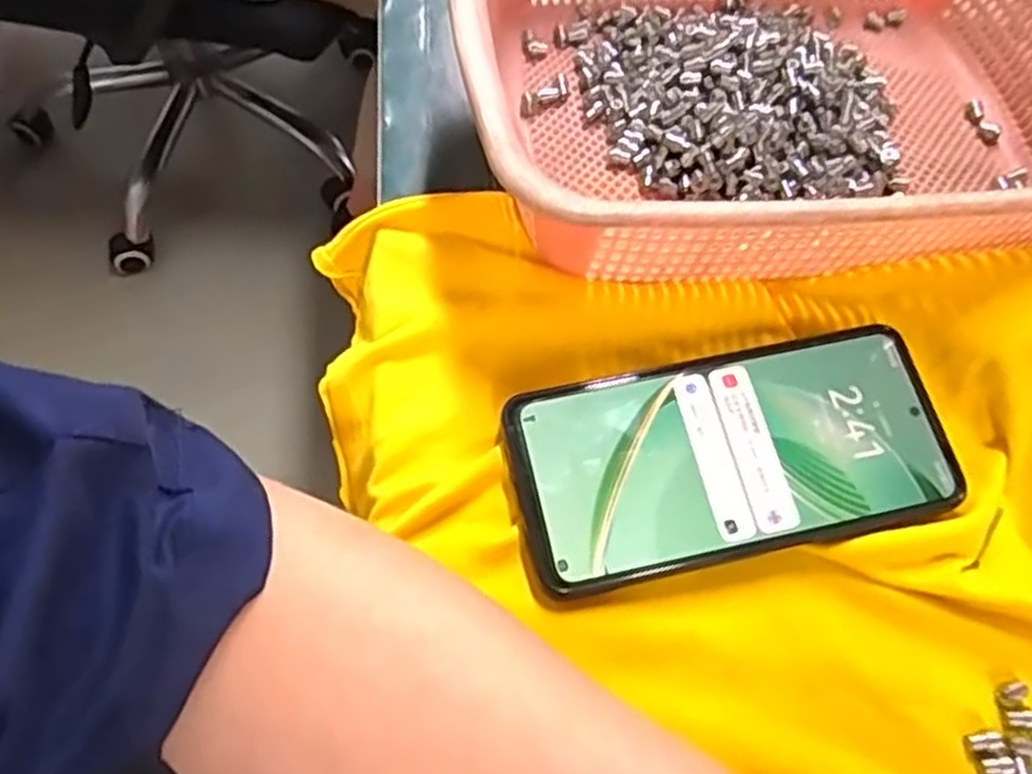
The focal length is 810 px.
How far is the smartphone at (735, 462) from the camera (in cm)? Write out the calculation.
Edge pixels: (518, 503), (935, 412)
Physical size across the line of sight ≈ 16.0 cm
Apparent size = √((935 − 518)² + (503 − 412)²) = 427 px
Distance from the camera = focal length × physical size ÷ apparent size = 810 × 16.0 ÷ 427 = 30.4 cm
